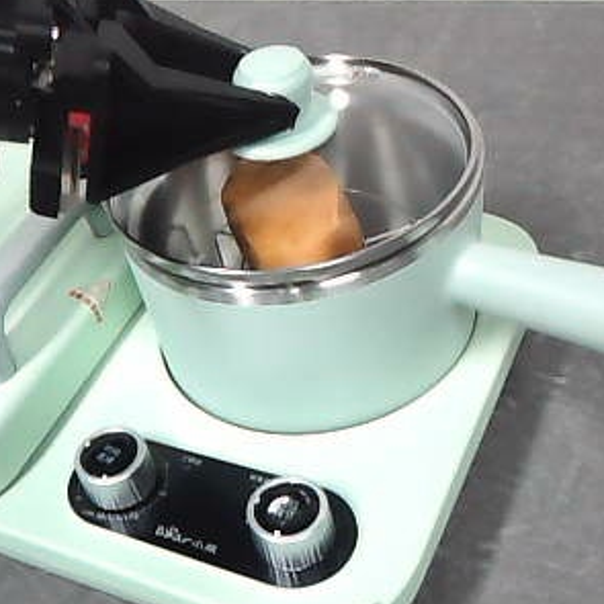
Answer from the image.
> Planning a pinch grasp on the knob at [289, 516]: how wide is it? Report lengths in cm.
3.1
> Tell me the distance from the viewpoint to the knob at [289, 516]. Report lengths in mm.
360
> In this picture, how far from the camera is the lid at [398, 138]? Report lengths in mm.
408
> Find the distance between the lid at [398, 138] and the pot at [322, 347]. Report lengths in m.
0.112
